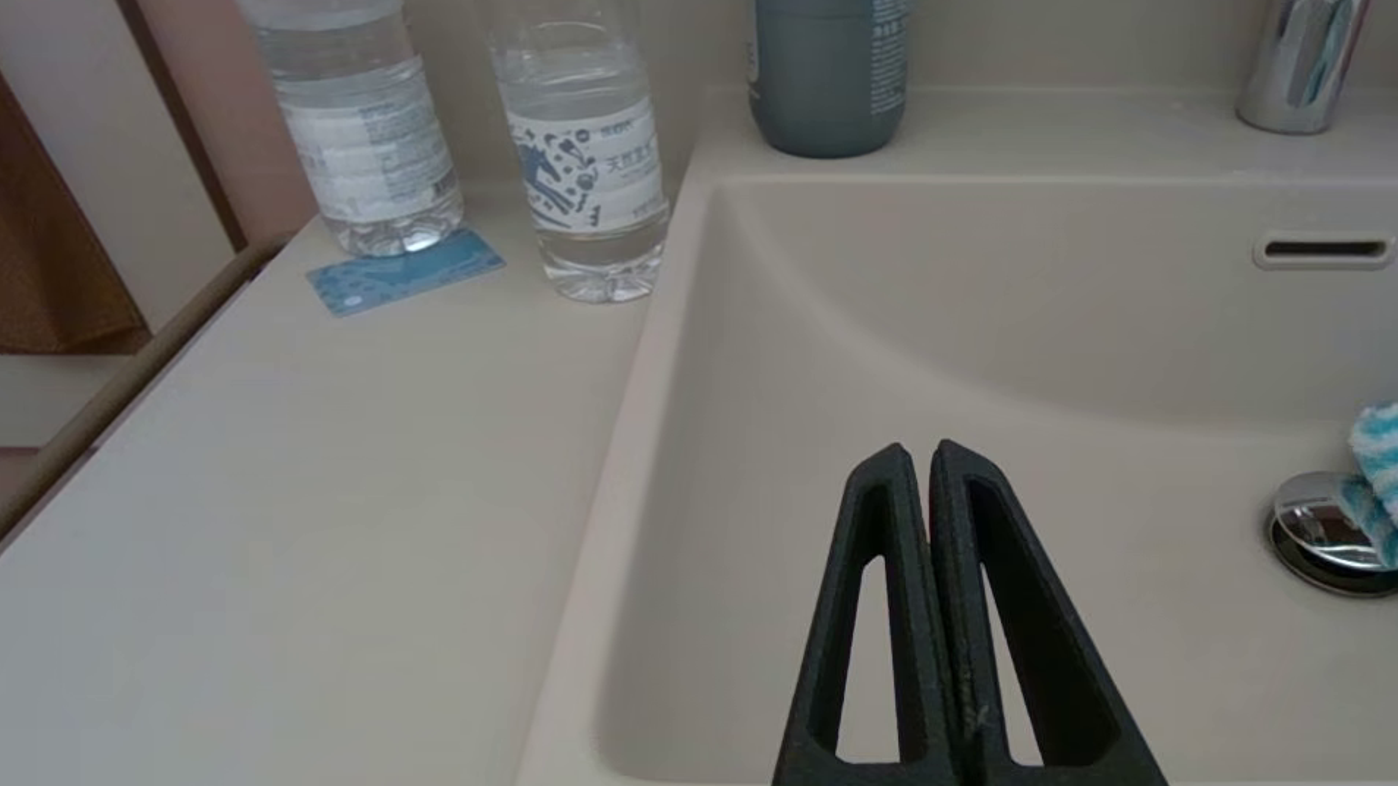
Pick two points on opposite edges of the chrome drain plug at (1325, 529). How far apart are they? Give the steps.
Physical size ≈ 6.2 cm
Edges: (1292, 478), (1371, 597)
Apparent size = √((1371 - 1292)² + (597 - 478)²) = 143 px
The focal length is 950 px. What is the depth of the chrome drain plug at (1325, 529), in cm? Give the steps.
Depth = focal length · physical size / apparent size = 950 · 6.2 / 143 = 41.2 cm
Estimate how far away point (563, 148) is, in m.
0.392
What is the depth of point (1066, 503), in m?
0.432
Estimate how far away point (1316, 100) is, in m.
0.451
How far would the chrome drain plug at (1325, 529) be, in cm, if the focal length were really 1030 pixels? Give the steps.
Depth = focal length · physical size / apparent size = 1030 · 6.2 / 143 = 44.7 cm
